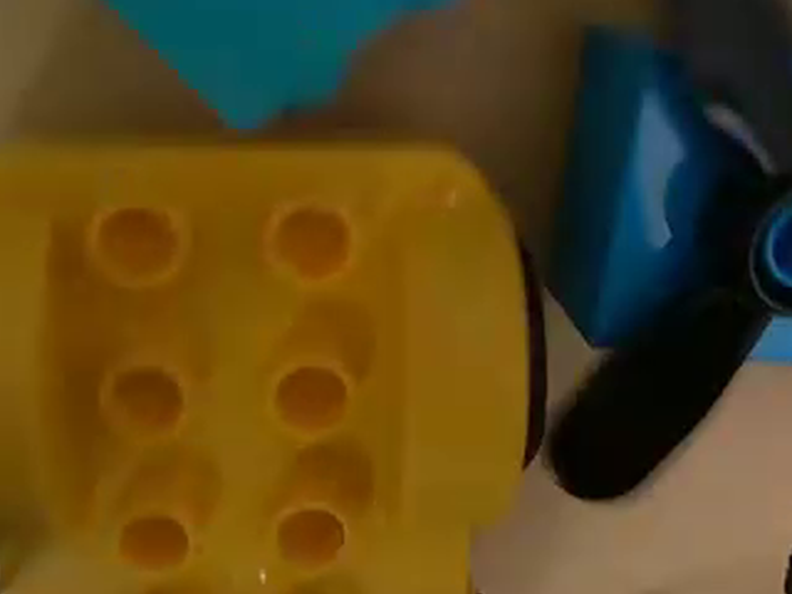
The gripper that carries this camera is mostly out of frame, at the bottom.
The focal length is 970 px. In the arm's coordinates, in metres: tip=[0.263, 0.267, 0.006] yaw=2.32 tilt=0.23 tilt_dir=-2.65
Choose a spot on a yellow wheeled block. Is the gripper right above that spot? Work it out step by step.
Yellow wheeled block: pixel (290, 459)
Spot straight below the gripper: (362, 567)
Gap right in the picture: about -0.007 m
Gap up in the picture: about 0.013 m
Picture right, in the arm's axes = (cos(yaw), sin(yaw)) = (cos(2.32), sin(2.32)) = (-0.681, 0.732)
Picture up, in the arm's axes = (-sin(yaw), cos(yaw)) = (-0.732, -0.681)
Move = gap right * picture right + gap up * picture up = -0.007 * (-0.681, 0.732) + 0.013 * (-0.732, -0.681) = (-0.005, -0.014) m
Target = tip + move = (0.263, 0.267) + (-0.005, -0.014) = (0.258, 0.253) m
Length of the move = sqrt((-0.005)^2 + (-0.014)^2) = 0.015 m
Lined up (within 0.02 m)? 0.015 < 0.02, so yes
